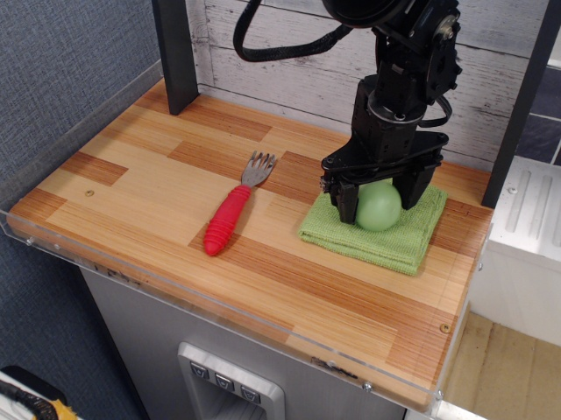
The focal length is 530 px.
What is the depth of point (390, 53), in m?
0.34
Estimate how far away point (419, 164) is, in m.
0.42
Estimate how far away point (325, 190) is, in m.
0.41
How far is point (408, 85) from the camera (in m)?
0.34
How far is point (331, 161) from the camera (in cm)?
39.3
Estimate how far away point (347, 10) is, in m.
0.25
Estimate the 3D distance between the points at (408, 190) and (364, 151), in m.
0.07
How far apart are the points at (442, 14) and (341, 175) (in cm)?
14.1
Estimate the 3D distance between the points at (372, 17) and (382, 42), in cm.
9.6
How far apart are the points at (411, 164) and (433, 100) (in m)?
0.08
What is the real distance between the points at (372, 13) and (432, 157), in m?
0.19
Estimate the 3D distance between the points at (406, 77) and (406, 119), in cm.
3.2
